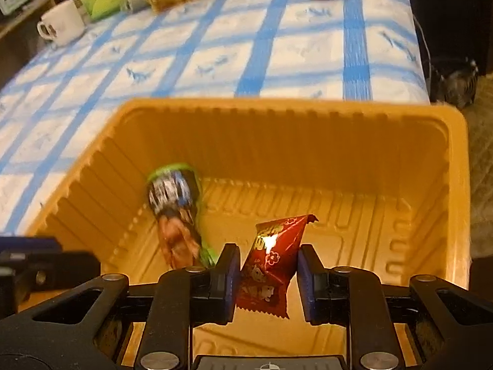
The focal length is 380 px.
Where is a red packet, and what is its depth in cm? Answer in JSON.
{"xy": [270, 263], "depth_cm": 13.4}
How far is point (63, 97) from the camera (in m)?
0.526
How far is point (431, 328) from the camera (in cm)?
6.8
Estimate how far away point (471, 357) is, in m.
0.053
